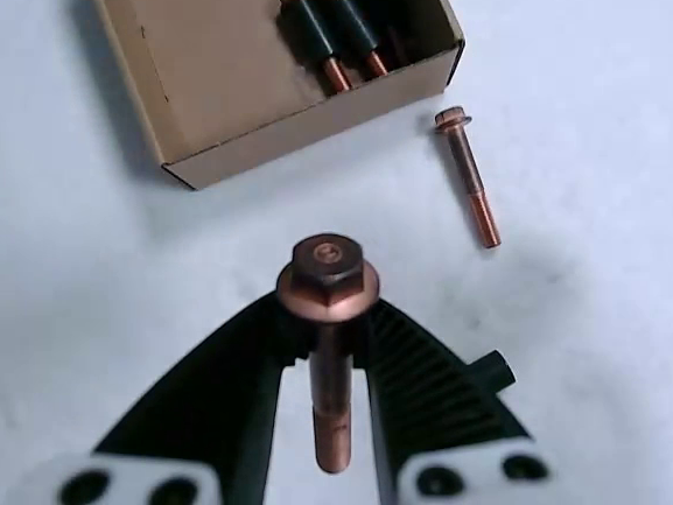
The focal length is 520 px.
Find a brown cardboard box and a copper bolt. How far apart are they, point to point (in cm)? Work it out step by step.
Brown cardboard box: at (212, 50), depth ≈ 30.1 cm
Copper bolt: at (468, 176), depth ≈ 28.0 cm
Offset in the image plane ≈ 15.9 cm
Depth offset = 30.1 − 28.0 = 2.1 cm
Distance = √(offset in the image plane² + depth offset²) = √(15.9² + 2.1²) = 16.0 cm
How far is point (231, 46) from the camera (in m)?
0.301
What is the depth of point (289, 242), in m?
0.285
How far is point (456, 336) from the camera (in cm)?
27.5
